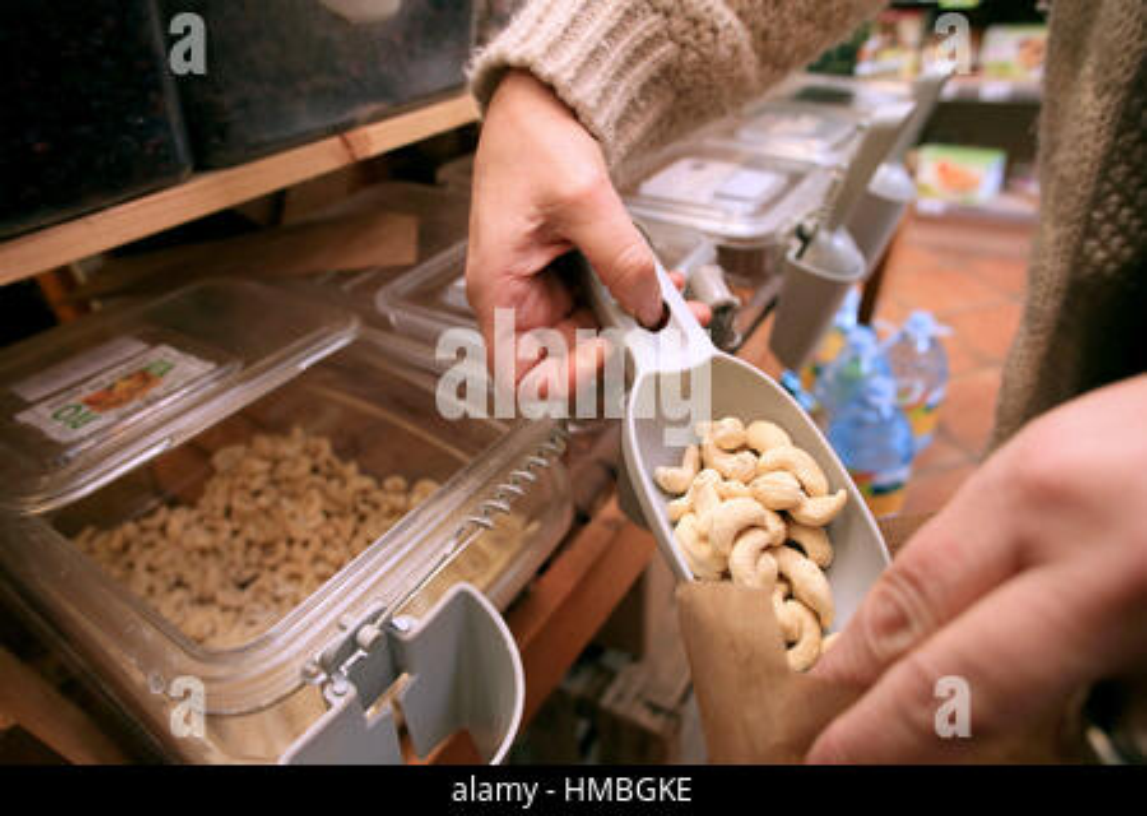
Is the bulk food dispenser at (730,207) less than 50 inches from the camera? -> Yep
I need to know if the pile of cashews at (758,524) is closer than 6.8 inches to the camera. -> Nope
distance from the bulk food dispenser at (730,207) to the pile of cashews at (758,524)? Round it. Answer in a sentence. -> It comes to 18 inches.
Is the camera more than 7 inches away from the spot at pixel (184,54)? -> Yep
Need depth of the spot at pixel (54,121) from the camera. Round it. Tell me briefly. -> Roughly 14 inches from the viewpoint.
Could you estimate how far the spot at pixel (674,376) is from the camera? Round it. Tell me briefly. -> Maybe 16 inches.
